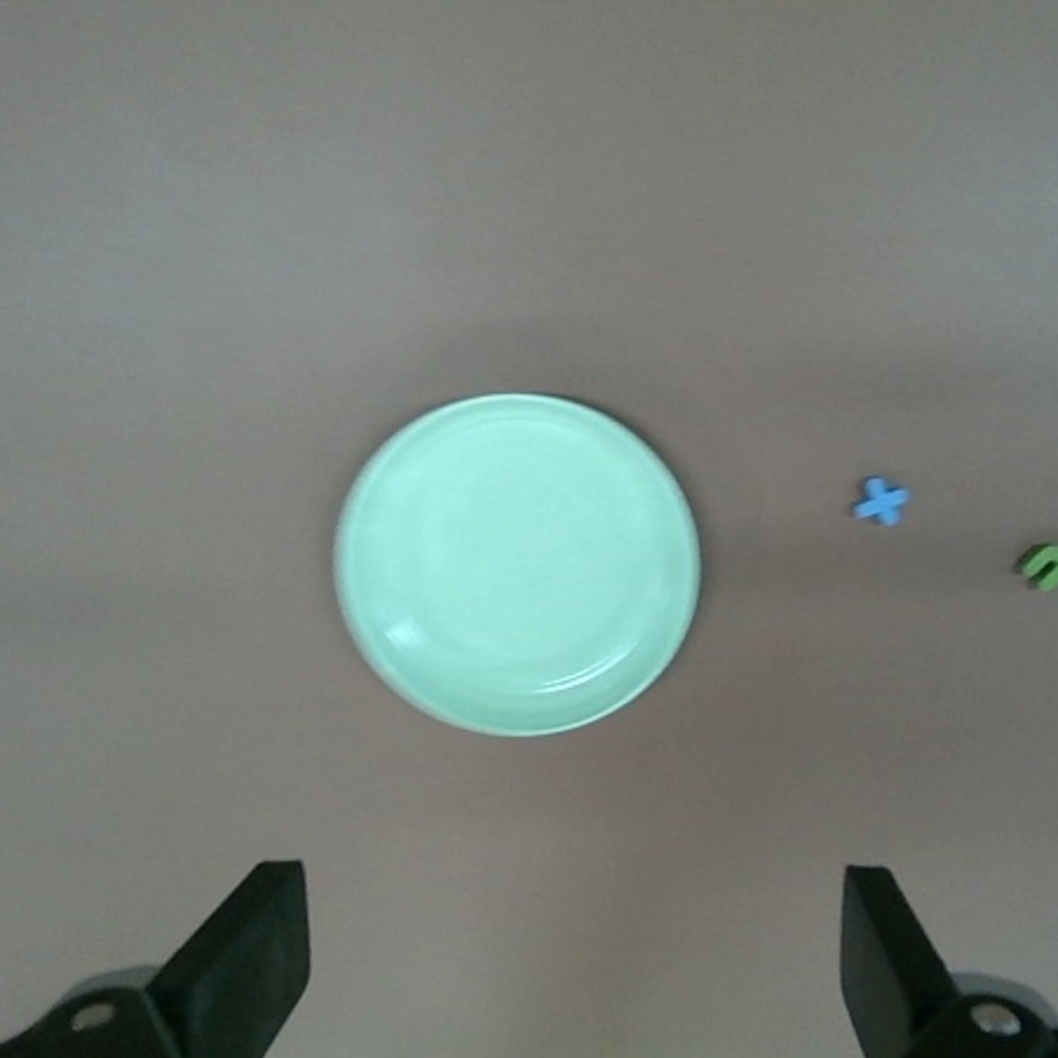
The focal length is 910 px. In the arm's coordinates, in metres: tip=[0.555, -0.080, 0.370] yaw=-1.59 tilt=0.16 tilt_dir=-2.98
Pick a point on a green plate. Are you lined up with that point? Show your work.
Green plate: at (517, 564)
Where the gripper would land: (594, 525)
Offset right in the image ~ -0.046 m
Offset up in the image ~ -0.023 m
Image right, in the arm's axes = (cos(yaw), sin(yaw)) = (cos(-1.59), sin(-1.59)) = (-0.019, -1.000)
Image up, in the arm's axes = (-sin(yaw), cos(yaw)) = (1.000, -0.019)
Move = offset right * image right + offset up * image up = -0.046 * (-0.019, -1.000) + (-0.023) * (1.000, -0.019) = (-0.022, 0.046) m
New position = tip + move = (0.555, -0.080) + (-0.022, 0.046) = (0.533, -0.034) m
Distance to move = sqrt((-0.022)**2 + 0.046**2) = 0.051 m
Lined up (within 0.02 m)? 0.051 >= 0.02, so no
